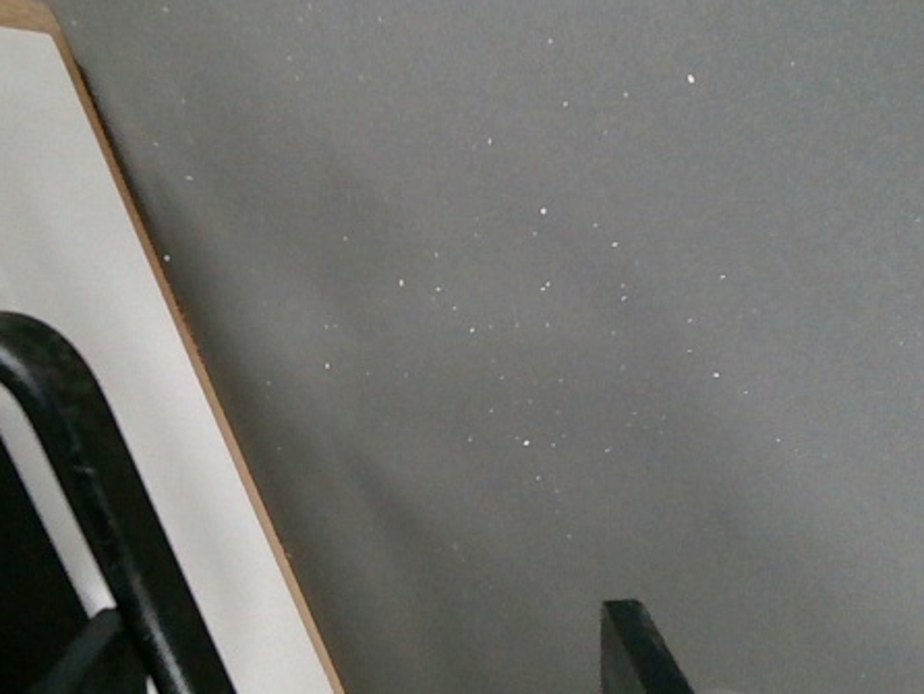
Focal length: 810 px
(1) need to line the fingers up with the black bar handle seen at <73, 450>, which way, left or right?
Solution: Left
